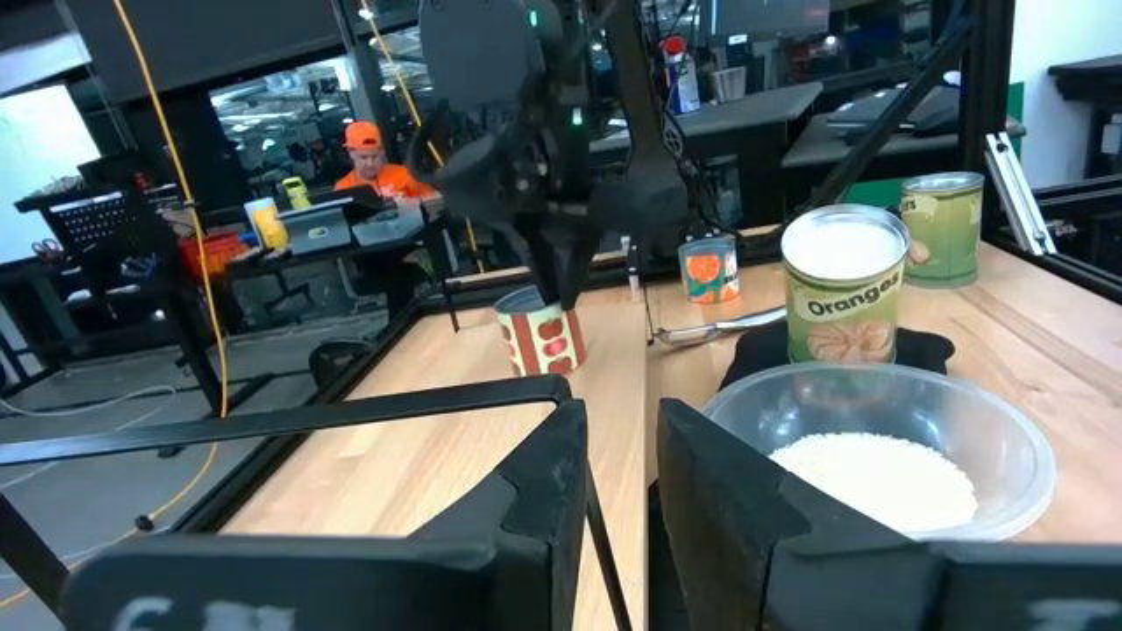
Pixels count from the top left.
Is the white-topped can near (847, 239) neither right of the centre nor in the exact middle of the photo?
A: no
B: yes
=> A
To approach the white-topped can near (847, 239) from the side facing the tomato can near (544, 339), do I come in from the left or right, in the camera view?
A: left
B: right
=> A
